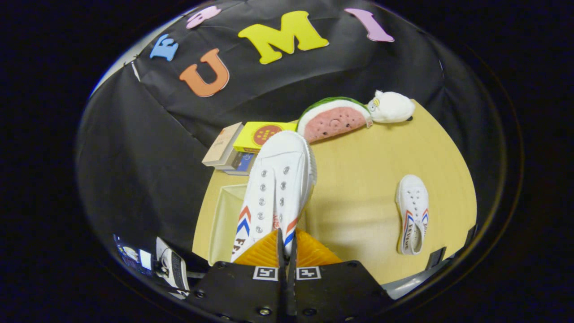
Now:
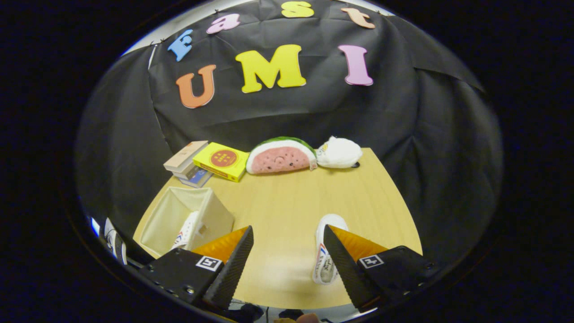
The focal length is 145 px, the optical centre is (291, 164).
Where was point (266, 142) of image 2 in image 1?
[313, 107]
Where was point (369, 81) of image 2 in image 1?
[390, 39]
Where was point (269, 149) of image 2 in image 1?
[320, 113]
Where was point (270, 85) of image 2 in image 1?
[290, 51]
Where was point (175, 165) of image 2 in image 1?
[215, 159]
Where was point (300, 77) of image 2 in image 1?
[320, 38]
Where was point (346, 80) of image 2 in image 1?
[369, 38]
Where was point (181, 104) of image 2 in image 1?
[196, 96]
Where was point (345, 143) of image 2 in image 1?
[395, 95]
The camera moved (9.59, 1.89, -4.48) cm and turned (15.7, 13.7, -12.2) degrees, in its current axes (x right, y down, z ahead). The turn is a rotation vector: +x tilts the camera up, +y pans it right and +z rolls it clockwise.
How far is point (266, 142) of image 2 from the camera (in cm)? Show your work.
Match in image 1: (313, 107)
Lens distortion: too large to triangulate
Depth by eye ~ 57.0 cm
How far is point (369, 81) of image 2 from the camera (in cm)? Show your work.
Match in image 1: (390, 39)
Lens distortion: too large to triangulate
Depth by eye ~ 58.6 cm
